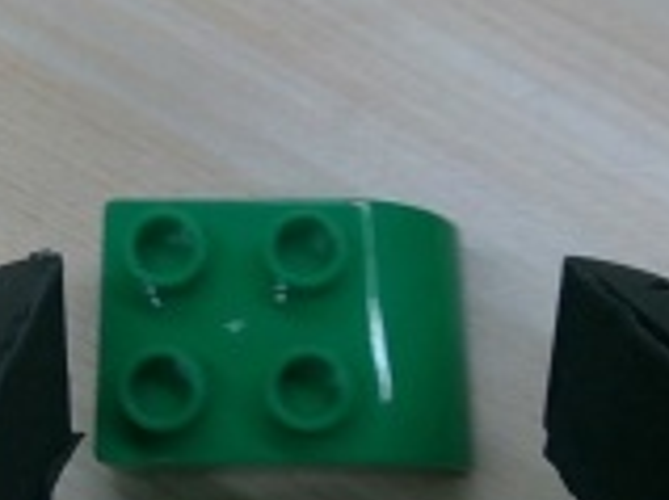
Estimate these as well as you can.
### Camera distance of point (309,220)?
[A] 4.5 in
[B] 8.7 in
A

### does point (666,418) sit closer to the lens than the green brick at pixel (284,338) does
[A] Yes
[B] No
A

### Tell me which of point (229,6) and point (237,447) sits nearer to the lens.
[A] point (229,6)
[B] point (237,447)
B

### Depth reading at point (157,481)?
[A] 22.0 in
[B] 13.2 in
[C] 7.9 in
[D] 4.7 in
D

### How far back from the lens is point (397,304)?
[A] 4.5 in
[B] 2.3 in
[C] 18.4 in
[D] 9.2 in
A

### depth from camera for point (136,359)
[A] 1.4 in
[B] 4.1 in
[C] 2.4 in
B

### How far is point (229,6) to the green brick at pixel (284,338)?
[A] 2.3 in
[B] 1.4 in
A

